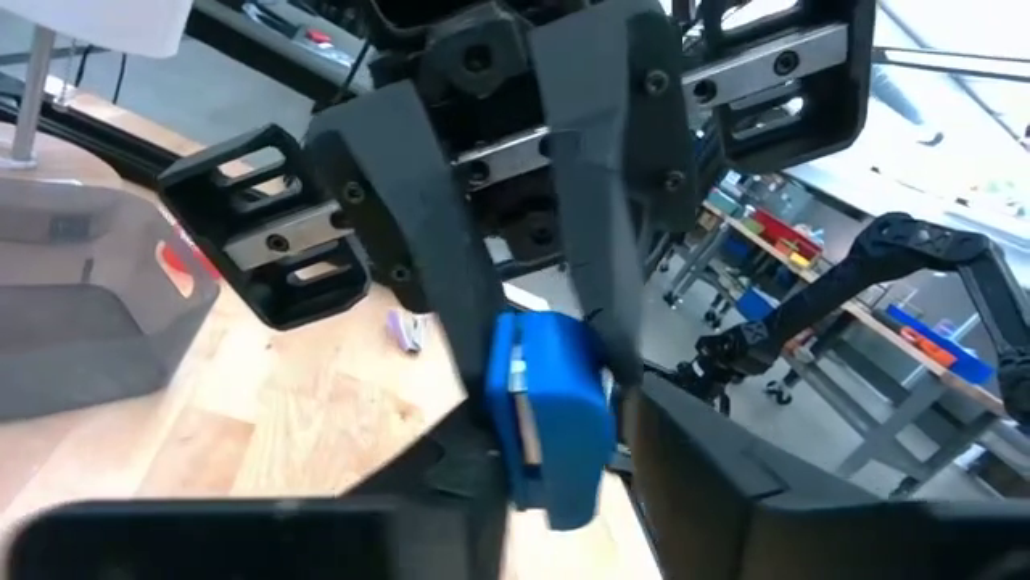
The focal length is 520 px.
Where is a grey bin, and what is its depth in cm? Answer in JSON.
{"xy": [102, 321], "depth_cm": 38.0}
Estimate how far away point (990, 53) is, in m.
3.095
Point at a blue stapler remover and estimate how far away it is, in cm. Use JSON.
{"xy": [544, 389], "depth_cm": 7.0}
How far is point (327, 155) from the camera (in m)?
0.121
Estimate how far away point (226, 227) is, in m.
0.149
